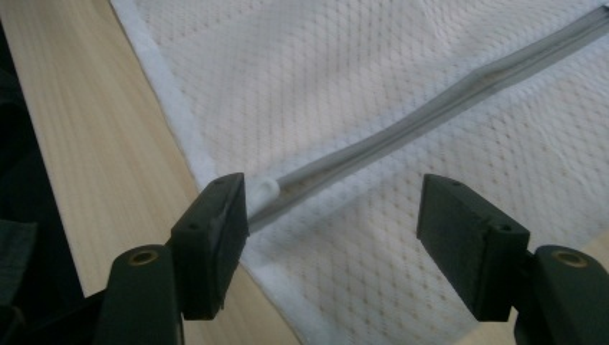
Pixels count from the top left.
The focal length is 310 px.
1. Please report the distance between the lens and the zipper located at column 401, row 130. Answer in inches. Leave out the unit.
5.9
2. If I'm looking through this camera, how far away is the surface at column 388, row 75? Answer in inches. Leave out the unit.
6.4
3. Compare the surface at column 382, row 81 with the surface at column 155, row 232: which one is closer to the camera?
surface at column 155, row 232
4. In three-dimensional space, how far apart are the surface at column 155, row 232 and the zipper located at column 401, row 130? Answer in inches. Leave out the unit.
4.8
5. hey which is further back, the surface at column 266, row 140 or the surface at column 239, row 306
surface at column 266, row 140
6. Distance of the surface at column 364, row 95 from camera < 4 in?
no
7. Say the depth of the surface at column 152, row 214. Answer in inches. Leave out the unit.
5.4
